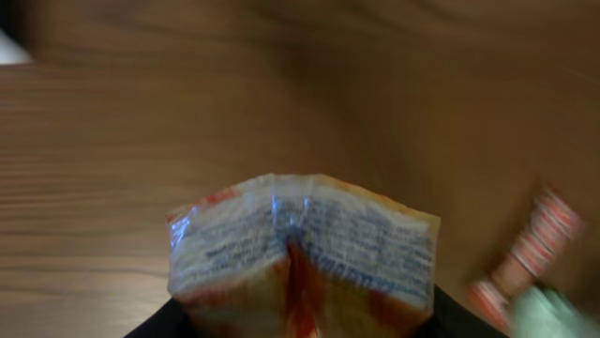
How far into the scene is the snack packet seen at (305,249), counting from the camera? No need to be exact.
around 63 mm
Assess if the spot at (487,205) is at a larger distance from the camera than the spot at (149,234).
yep
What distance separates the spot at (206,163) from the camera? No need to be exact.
around 283 mm
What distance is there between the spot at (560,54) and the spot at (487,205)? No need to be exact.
around 207 mm
